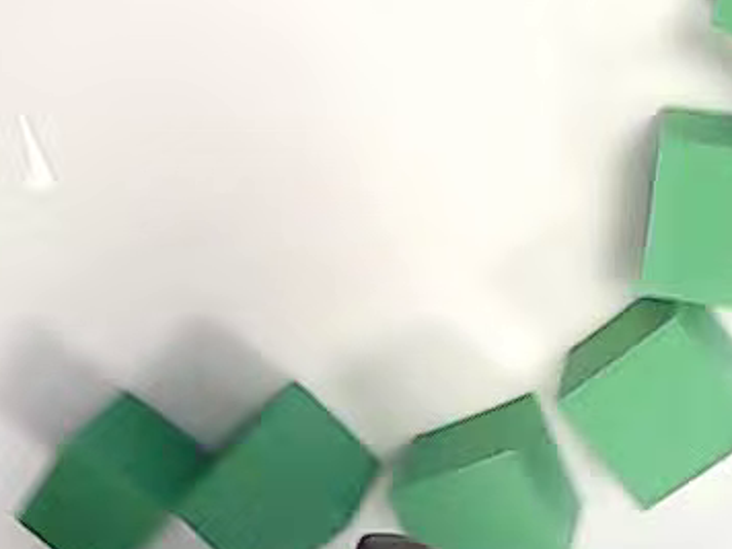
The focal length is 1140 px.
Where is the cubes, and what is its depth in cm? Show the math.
Position in the image: (278, 484)
Edges: (232, 443), (331, 539)
Size in the image = √((331 − 232)² + (539 − 443)²) = 138 px
Actual size ≈ 2.3 cm
Distance from the camera = focal length × actual size ÷ size in the image = 1140 × 2.3 ÷ 138 = 19.0 cm
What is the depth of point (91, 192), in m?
0.198
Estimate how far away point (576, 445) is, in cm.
17.8
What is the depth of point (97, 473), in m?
0.188
